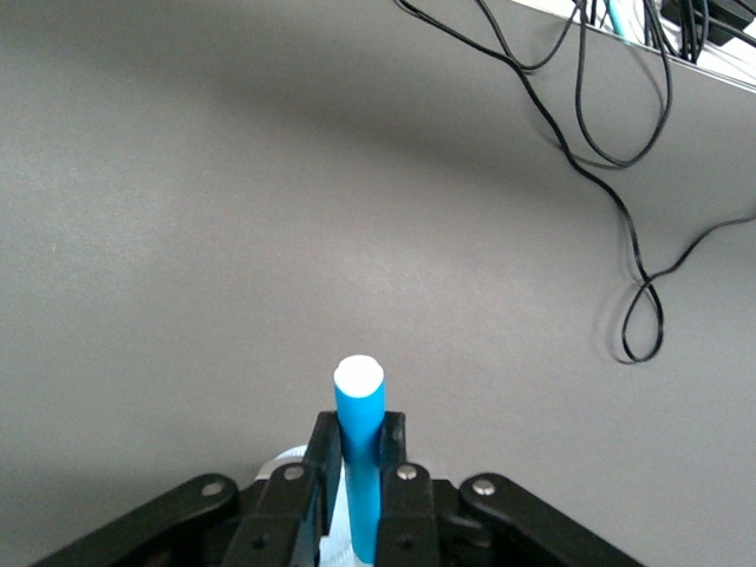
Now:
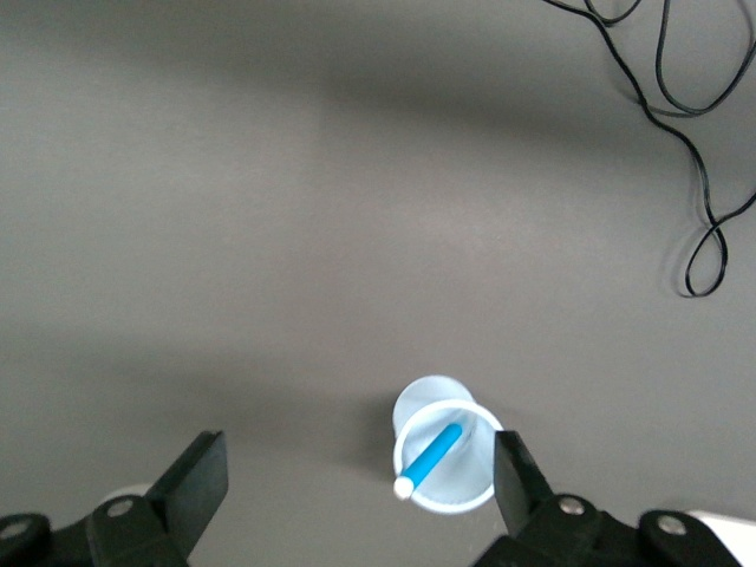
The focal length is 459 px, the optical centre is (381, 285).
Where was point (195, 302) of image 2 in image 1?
out of view
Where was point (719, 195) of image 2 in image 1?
[649, 250]
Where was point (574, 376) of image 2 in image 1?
[498, 457]
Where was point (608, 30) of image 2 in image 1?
[527, 76]
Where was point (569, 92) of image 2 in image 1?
[489, 129]
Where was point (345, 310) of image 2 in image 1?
[204, 351]
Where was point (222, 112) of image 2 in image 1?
[82, 98]
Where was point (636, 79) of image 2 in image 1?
[558, 127]
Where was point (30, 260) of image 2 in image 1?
out of view
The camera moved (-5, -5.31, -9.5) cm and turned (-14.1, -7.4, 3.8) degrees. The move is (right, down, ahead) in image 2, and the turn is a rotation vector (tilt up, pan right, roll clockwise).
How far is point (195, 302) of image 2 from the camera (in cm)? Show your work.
In image 1: out of view, so can't triangulate
Depth by eye ≈ 44.1 cm
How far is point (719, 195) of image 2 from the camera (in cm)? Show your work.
In image 1: (649, 250)
Lens distortion: small
Corrected for the turn = (649, 250) rotated by (14.1, 7.4, -3.8) degrees = (748, 99)
Parallax in y = 99 - 195 = -96 px
Pixels from centre = 99 - 285 = -186 px
Depth = (focal length * move down - pixels from centre * move ahead) / parallax = (459 * (-5.31) - (-186) * (-9.5)) / (-96) = (-2437.29 - 1767) / (-96) = -4204.29 / (-96) = 43.8 cm
